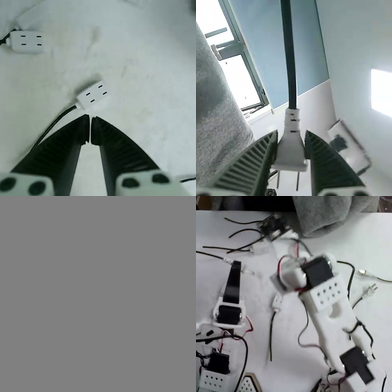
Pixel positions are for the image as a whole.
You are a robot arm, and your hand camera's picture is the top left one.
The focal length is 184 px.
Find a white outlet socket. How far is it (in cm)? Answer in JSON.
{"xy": [93, 96], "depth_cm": 28.4}
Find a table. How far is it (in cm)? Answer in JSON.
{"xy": [162, 81], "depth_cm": 29.3}
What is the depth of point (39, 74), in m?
0.28
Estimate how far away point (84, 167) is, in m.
0.29
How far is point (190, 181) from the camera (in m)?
0.29
